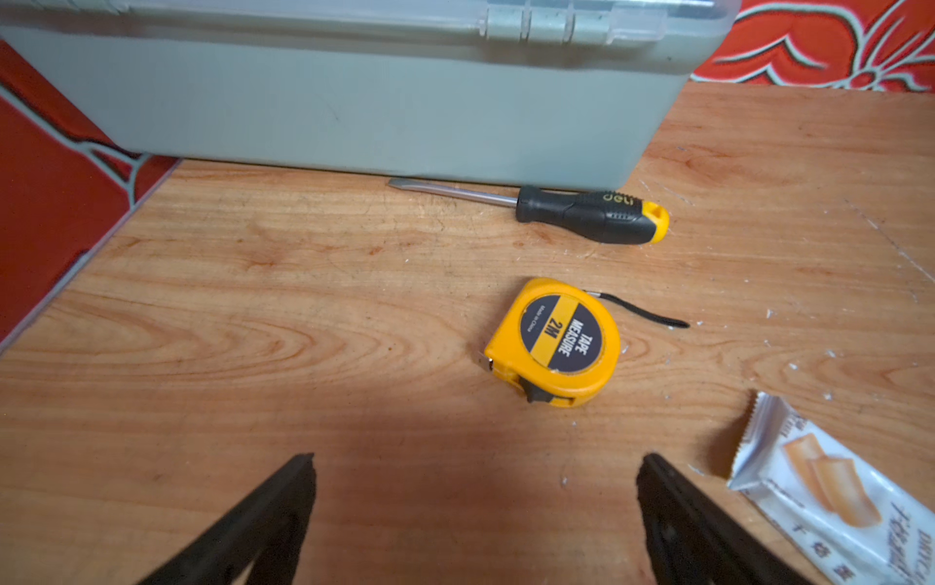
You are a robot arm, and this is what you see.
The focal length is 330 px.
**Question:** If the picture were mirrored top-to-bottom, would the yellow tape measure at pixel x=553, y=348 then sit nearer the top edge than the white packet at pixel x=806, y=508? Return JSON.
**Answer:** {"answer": "no"}

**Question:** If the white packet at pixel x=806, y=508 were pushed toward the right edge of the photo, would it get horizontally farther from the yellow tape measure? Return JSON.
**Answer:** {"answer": "yes"}

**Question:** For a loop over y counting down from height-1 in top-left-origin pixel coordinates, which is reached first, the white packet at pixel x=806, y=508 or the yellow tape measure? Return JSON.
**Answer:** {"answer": "the white packet"}

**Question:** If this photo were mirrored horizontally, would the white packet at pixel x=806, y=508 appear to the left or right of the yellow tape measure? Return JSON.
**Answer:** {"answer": "left"}

